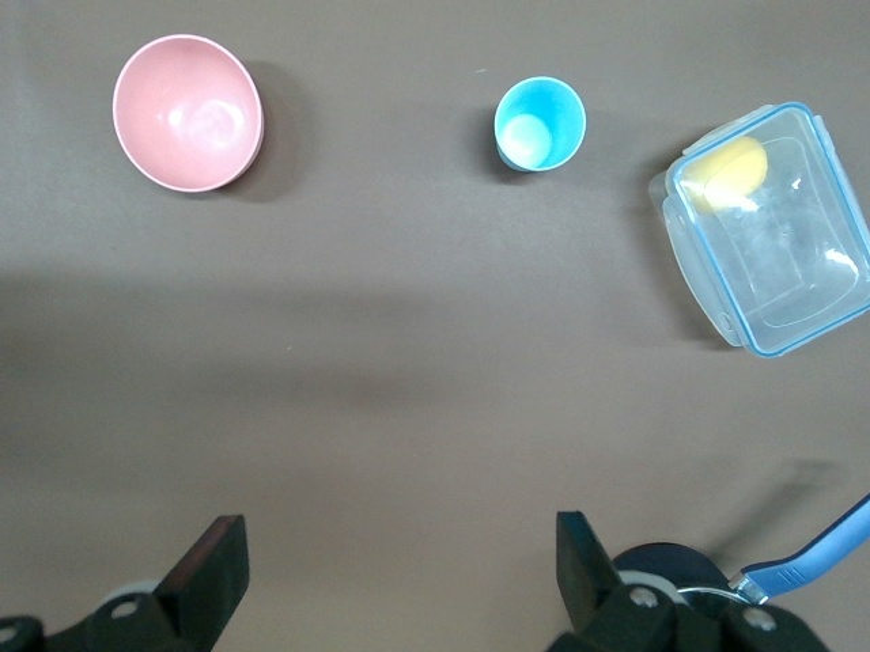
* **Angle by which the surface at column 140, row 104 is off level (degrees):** 48
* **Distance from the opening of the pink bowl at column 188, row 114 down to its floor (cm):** 4.0
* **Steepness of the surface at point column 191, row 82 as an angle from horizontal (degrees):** 32
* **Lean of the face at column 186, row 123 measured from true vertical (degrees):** 76
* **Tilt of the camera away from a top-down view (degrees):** 9
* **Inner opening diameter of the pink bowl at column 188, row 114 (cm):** 12.6
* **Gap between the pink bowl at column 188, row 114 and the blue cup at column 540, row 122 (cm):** 21.3
